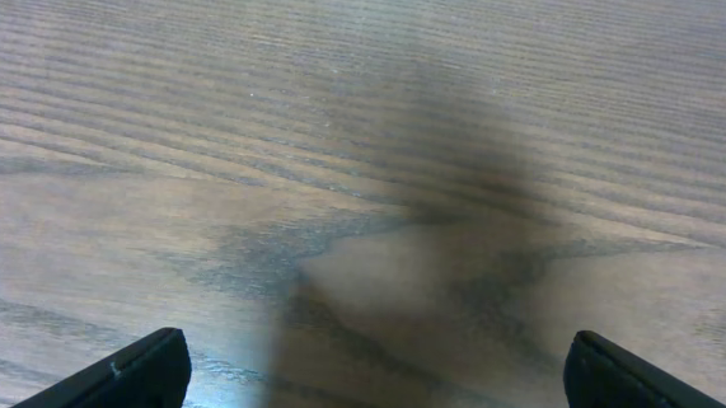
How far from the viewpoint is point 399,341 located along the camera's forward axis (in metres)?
0.161

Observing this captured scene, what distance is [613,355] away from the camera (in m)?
0.078

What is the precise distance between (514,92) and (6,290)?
0.775 ft

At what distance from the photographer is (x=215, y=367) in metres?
0.157

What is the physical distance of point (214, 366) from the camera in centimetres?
15.7

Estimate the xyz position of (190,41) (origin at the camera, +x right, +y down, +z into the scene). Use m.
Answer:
(-0.087, -0.081, 0.208)

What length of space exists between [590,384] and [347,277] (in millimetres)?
101

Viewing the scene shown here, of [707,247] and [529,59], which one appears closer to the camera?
[707,247]

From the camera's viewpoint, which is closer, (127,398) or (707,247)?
(127,398)

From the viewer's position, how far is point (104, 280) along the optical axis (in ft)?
0.548

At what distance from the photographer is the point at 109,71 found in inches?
7.89

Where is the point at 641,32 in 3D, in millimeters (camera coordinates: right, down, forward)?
(150, -92, 216)

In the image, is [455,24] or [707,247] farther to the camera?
[455,24]

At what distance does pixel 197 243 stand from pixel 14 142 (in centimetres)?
9.8

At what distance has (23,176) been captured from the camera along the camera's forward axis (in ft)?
0.595

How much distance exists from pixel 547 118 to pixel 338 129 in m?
0.100

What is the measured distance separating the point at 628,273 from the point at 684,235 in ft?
0.112

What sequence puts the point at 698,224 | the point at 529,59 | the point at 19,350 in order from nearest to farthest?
the point at 19,350 < the point at 698,224 < the point at 529,59

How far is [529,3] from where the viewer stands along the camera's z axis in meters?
0.221

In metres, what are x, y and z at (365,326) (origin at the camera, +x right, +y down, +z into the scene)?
(0.001, 0.048, 0.163)

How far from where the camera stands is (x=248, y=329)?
0.162 m

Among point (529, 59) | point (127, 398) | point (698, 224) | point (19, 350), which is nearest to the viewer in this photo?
point (127, 398)
